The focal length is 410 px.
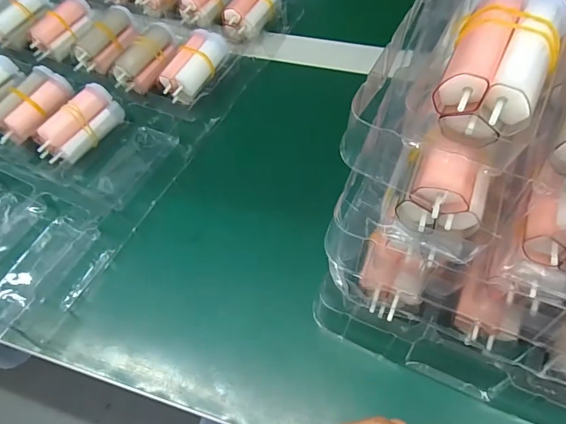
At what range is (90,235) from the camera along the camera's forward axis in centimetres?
28.0

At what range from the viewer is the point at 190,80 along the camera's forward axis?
1.092 feet

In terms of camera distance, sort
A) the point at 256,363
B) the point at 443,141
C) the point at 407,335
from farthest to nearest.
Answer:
1. the point at 256,363
2. the point at 407,335
3. the point at 443,141

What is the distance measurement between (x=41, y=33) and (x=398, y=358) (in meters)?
0.41

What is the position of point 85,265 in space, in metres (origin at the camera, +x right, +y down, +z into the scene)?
(-0.132, 0.036, 0.269)

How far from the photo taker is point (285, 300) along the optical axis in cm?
27.1

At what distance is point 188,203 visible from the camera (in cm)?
29.8

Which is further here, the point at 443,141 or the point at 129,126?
the point at 129,126

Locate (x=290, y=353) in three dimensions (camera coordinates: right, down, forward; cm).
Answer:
(0.5, 9.1, 26.0)

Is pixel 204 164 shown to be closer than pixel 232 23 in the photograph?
Yes

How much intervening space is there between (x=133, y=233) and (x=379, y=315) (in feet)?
0.57

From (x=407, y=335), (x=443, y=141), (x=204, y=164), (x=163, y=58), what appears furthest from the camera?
(x=163, y=58)

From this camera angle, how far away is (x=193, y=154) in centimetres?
32.2

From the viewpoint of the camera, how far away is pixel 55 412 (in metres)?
0.80

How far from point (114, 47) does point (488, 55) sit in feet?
1.07

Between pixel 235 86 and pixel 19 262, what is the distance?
220 mm

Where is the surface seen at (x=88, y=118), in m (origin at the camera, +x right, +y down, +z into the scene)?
(-0.152, -0.073, 0.313)

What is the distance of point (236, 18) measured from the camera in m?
0.37

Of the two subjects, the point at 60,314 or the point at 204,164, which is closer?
the point at 60,314

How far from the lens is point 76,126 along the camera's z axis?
30.9 cm

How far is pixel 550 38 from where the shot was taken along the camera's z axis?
157mm

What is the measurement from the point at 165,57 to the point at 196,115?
2.60 inches

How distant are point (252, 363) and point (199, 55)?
0.808 feet
